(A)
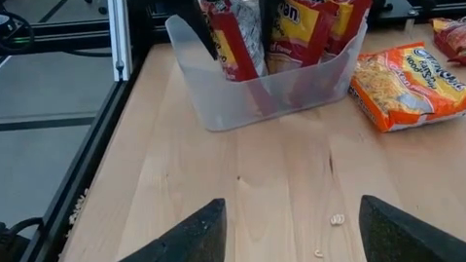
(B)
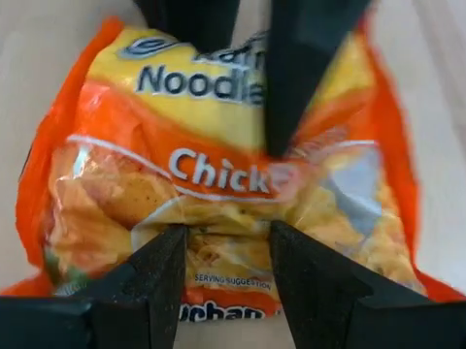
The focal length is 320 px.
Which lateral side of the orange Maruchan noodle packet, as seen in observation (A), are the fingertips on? left
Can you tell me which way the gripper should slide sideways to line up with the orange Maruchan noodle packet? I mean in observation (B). left
